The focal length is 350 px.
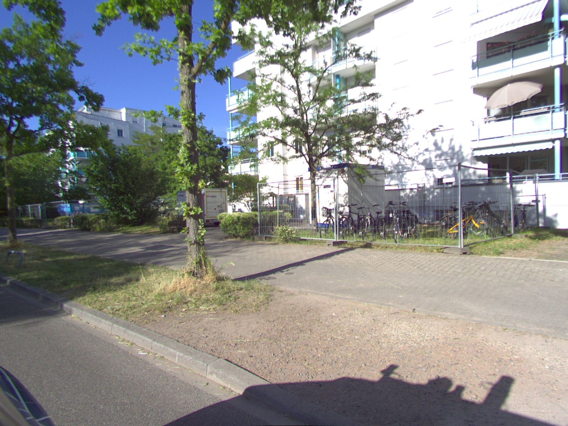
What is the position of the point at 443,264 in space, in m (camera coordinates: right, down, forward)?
(3.06, 0.96, 6.70)

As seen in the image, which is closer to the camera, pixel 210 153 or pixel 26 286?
pixel 26 286

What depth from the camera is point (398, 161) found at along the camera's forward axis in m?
19.6

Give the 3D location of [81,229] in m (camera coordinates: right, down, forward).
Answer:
(-12.63, 1.02, 22.57)

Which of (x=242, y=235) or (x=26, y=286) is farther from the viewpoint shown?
(x=242, y=235)

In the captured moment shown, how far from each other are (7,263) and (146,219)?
1226 cm

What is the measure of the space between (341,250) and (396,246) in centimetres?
151

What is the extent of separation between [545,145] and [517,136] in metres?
1.06

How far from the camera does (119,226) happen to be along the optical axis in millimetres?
22325

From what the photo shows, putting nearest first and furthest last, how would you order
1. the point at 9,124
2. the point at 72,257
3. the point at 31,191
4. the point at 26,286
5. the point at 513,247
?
the point at 26,286 < the point at 513,247 < the point at 72,257 < the point at 9,124 < the point at 31,191

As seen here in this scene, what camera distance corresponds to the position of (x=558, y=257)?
6.70 metres

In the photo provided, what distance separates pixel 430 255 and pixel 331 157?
6910mm

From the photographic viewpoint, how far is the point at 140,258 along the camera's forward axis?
33.9 feet

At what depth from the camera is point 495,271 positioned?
19.7 feet

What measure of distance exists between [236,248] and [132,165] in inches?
530

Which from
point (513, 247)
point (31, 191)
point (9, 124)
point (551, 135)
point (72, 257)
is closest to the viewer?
point (513, 247)

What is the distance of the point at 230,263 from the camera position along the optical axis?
8.49 meters

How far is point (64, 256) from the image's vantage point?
37.8ft

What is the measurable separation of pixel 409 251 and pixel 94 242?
13443 mm

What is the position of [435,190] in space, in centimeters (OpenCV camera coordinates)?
(762, -108, 1762)

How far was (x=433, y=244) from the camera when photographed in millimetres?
8952

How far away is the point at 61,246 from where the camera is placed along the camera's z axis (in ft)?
48.8

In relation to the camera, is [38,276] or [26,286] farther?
[38,276]
